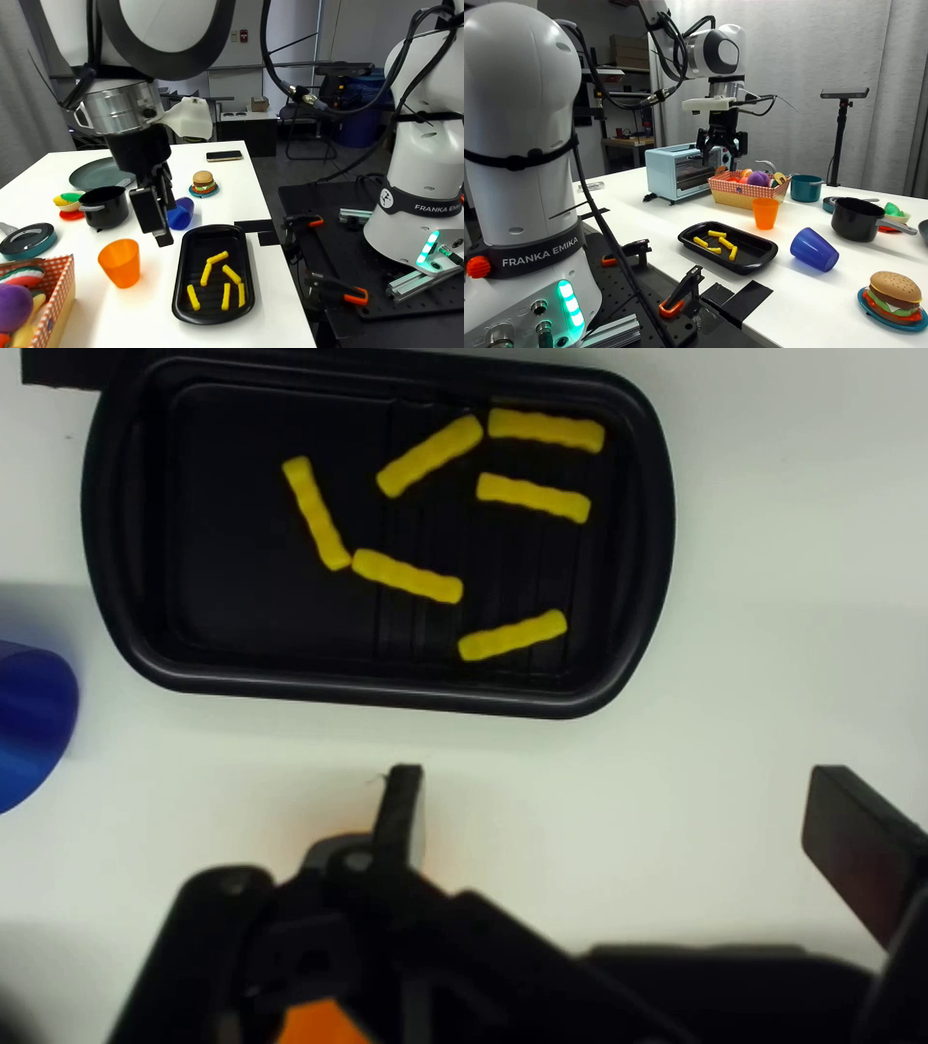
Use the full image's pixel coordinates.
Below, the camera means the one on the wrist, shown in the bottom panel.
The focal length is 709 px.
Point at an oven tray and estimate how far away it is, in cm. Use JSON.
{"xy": [239, 608], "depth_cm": 34.6}
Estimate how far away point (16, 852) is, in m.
0.361
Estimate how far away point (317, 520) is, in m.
0.334
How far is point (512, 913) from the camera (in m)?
0.381
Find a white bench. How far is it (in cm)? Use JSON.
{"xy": [771, 589], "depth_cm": 35.6}
